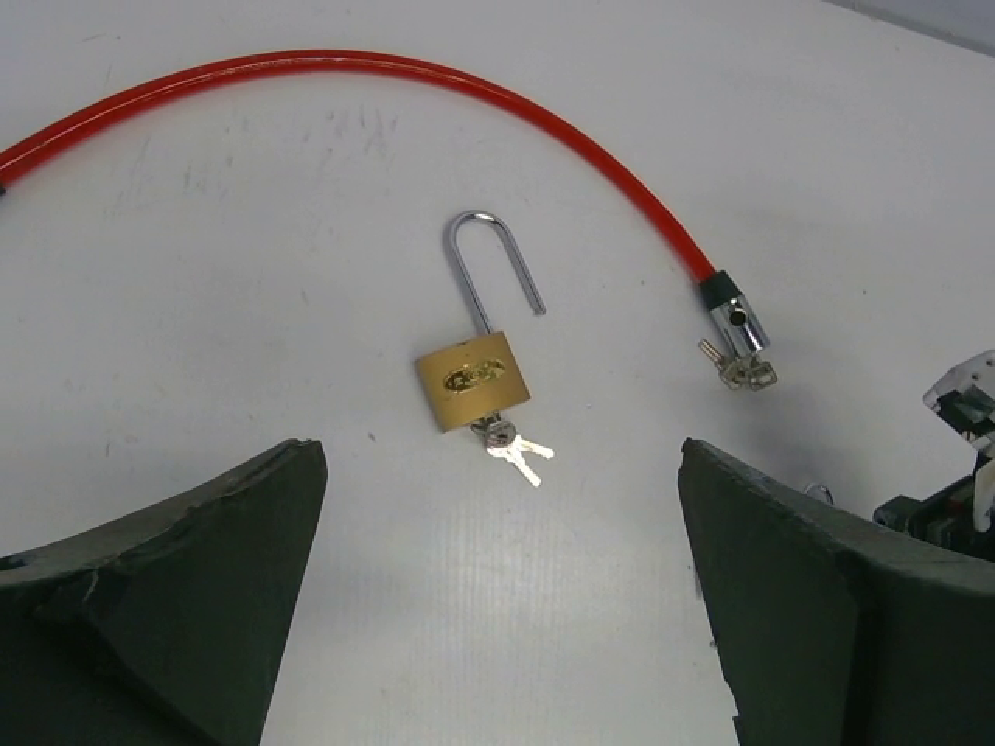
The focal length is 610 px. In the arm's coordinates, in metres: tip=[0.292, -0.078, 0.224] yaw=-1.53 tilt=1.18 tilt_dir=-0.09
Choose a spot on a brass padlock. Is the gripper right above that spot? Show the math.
Brass padlock: pixel (470, 381)
Where the gripper would land: (393, 509)
Gap right in the picture ≈ 0.038 m
Gap up in the picture ≈ 0.072 m
Picture right, in the arm's axes = (cos(yaw), sin(yaw)) = (cos(-1.53), sin(-1.53)) = (0.041, -0.999)
Picture up, in the arm's axes = (-sin(yaw), cos(yaw)) = (0.999, 0.041)
Move = gap right · picture right + gap up · picture up = 0.038 · (0.041, -0.999) + 0.072 · (0.999, 0.041) = (0.073, -0.035) m
New position = tip + move = (0.292, -0.078) + (0.073, -0.035) = (0.365, -0.113) m
Length of the move = √(0.073² + (-0.035)²) = 0.081 m
Lined up (within 0.02 m)? 0.081 ≥ 0.02, so no
